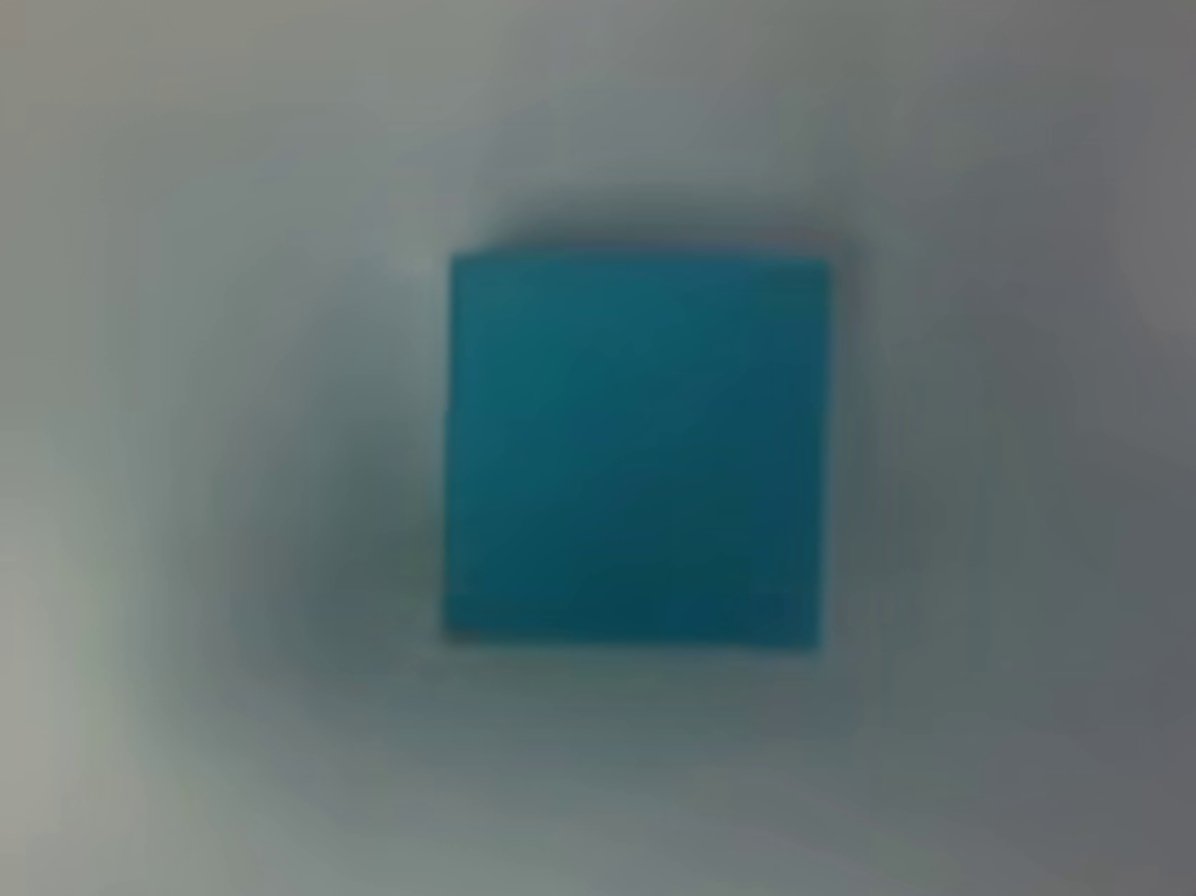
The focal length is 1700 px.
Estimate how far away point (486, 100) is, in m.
0.20
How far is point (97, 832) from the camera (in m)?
0.21
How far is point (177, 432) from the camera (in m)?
0.21
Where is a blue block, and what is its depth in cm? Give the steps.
Location: (636, 418)
Edges: (630, 641), (643, 253)
Span in pixels = √((643 − 630)² + (641 − 253)²) = 388 px
Physical span ≈ 3.8 cm
Depth = focal length × physical span / span in pixels = 1700 × 3.8 / 388 = 16.6 cm
